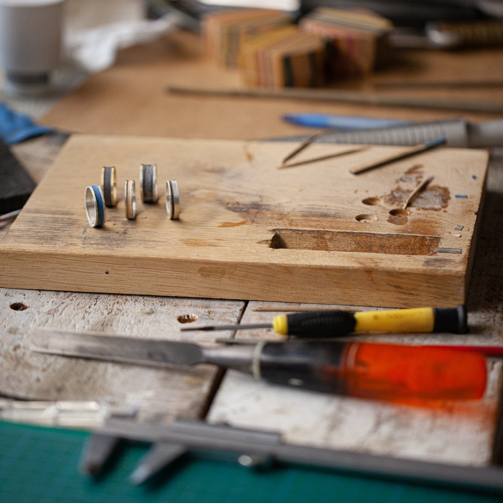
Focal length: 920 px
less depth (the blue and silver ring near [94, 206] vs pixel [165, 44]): the blue and silver ring near [94, 206]
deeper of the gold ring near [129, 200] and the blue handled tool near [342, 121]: the blue handled tool
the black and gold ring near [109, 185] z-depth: 46.7 cm
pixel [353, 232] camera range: 44.9 cm
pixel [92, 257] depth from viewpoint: 43.9 cm
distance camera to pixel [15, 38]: 68.1 cm
